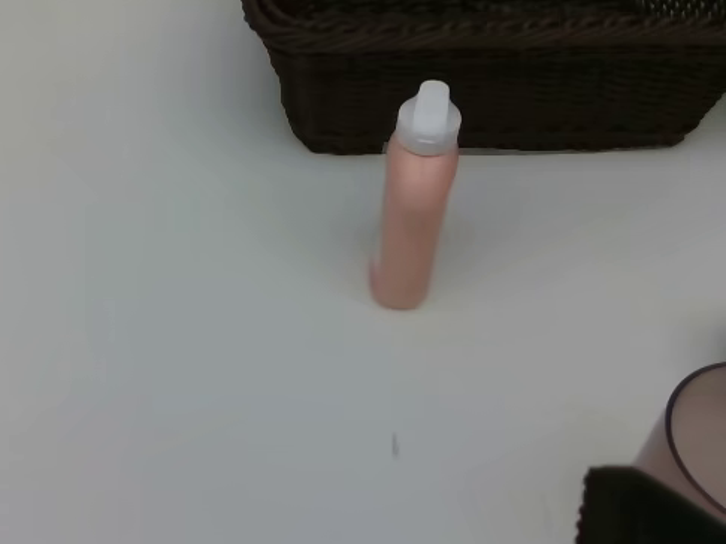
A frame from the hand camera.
1. On the horizontal interval spanning the centers of the mauve cup and the pink bottle at pixel (x=422, y=148), which end, left or right, is the mauve cup at?
Right
2. Suppose the photo is turned upside down. Does the pink bottle at pixel (x=422, y=148) end up nearer the top than the mauve cup?
No
3. Where should a robot be, right or left of the mauve cup, to push it away from the side edge of the picture it's nearest?
Right
